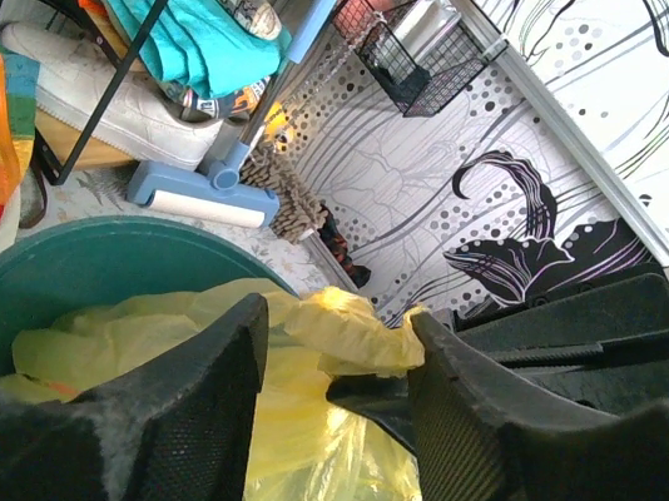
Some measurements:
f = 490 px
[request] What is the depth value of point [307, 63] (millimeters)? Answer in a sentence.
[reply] Relative to the camera, point [307, 63] sits at a depth of 953 millimetres.
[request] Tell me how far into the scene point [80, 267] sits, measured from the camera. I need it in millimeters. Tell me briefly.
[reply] The camera is separated from point [80, 267] by 301 millimetres.
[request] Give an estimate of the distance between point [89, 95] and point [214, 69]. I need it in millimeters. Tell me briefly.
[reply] The Euclidean distance from point [89, 95] to point [214, 69] measures 203 millimetres.
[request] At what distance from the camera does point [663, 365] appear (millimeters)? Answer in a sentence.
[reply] The distance between the camera and point [663, 365] comes out to 146 millimetres.
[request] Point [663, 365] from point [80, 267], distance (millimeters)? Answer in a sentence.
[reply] In the real scene, point [663, 365] and point [80, 267] are separated by 302 millimetres, point to point.
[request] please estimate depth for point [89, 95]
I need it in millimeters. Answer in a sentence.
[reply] The distance between the camera and point [89, 95] comes out to 621 millimetres.
